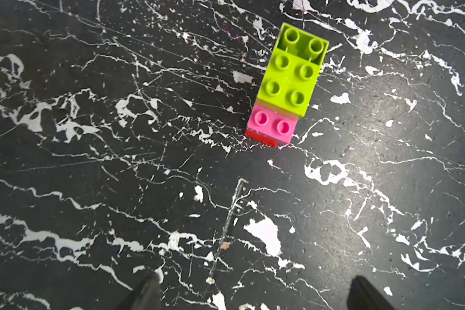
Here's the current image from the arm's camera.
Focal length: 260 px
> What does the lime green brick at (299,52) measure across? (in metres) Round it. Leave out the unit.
0.03
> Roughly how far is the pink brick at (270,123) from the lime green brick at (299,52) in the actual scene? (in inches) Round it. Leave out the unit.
2
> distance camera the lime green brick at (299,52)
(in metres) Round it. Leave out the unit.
0.17
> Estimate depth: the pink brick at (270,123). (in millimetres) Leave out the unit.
175
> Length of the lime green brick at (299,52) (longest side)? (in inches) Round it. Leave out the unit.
2
